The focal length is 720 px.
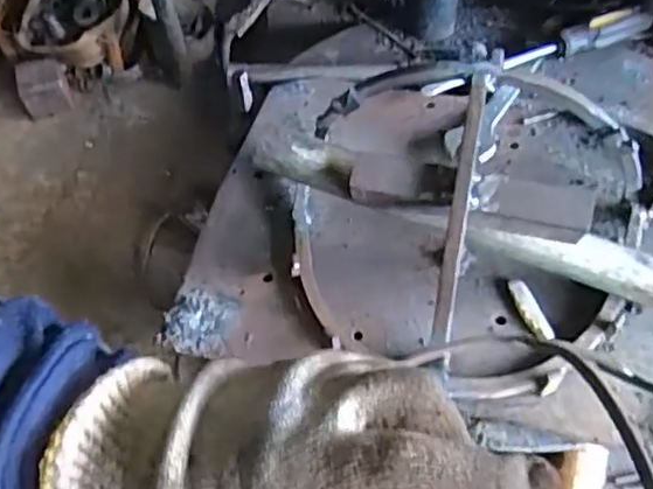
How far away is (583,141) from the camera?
0.59 m

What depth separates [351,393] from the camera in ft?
0.81

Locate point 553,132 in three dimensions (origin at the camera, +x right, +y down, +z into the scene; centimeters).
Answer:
(18.8, -9.3, 59.4)

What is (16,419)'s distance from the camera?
0.862 ft

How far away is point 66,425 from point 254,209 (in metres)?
0.31

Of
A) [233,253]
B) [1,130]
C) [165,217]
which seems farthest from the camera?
[1,130]

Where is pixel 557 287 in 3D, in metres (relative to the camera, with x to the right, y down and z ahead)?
(0.162, 0.030, 0.511)

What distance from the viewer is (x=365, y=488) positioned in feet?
0.74

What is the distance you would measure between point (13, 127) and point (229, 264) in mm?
1387

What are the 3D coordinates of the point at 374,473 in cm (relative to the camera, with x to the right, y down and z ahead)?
(1.5, 7.0, 22.5)

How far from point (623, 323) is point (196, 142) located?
1.25 meters

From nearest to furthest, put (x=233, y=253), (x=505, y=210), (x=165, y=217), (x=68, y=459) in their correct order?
(x=68, y=459)
(x=505, y=210)
(x=233, y=253)
(x=165, y=217)

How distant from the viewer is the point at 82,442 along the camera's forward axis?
0.858ft

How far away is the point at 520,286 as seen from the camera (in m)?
0.51

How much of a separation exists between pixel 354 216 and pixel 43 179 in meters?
1.28

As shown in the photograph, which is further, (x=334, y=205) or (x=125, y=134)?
(x=125, y=134)

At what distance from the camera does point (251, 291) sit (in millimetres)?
510

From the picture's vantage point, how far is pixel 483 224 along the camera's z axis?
0.45m

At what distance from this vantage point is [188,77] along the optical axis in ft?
5.51

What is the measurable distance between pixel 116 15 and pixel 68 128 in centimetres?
29.6

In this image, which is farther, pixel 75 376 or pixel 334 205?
pixel 334 205

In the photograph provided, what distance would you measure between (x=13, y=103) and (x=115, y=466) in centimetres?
169.6

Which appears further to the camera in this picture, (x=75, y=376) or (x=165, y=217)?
(x=165, y=217)
